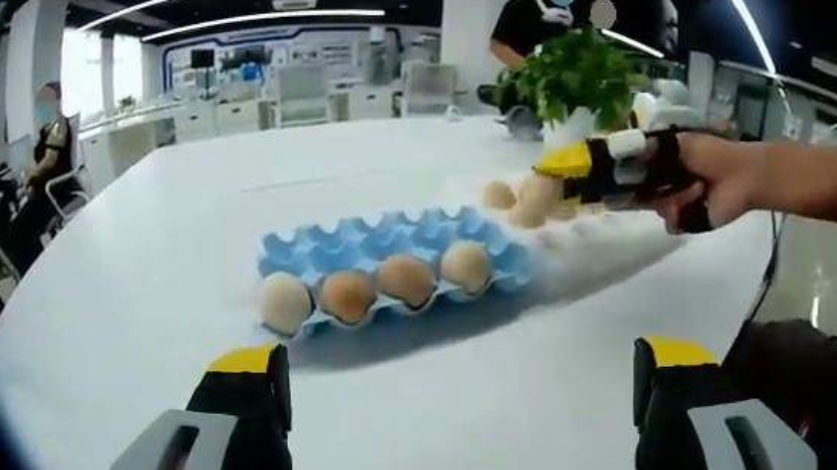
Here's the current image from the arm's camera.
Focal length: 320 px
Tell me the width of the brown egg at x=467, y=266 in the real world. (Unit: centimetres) It measures about 4.0 cm.
